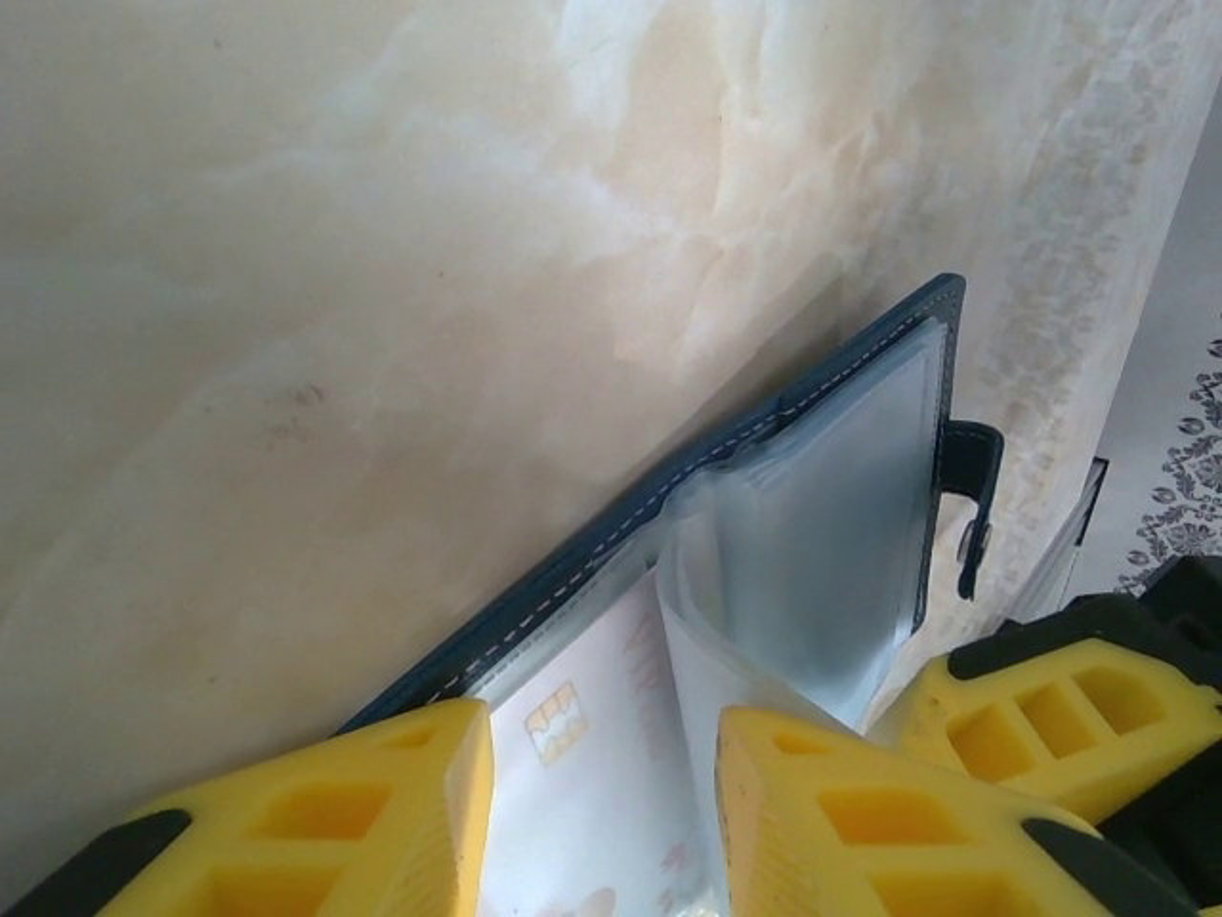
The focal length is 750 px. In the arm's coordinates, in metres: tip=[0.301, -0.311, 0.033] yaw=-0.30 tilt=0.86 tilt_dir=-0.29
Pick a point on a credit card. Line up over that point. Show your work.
Credit card: pixel (564, 755)
Going straight down, the gripper lands at: (528, 689)
Offset right in the picture ≈ 0.007 m
Offset up in the picture ≈ -0.018 m
Picture right, in the arm's axes = (cos(yaw), sin(yaw)) = (cos(-0.30), sin(-0.30)) = (0.955, -0.296)
Picture up, in the arm's axes = (-sin(yaw), cos(yaw)) = (0.296, 0.955)
Move = offset right × picture right + offset up × picture up = 0.007 × (0.955, -0.296) + (-0.018) × (0.296, 0.955) = (0.001, -0.019) m
New position = tip + move = (0.301, -0.311) + (0.001, -0.019) = (0.302, -0.330) m
Distance to move = √(0.001² + (-0.019)²) = 0.019 m
Lined up already (within 0.02 m)? 0.019 < 0.02, so yes
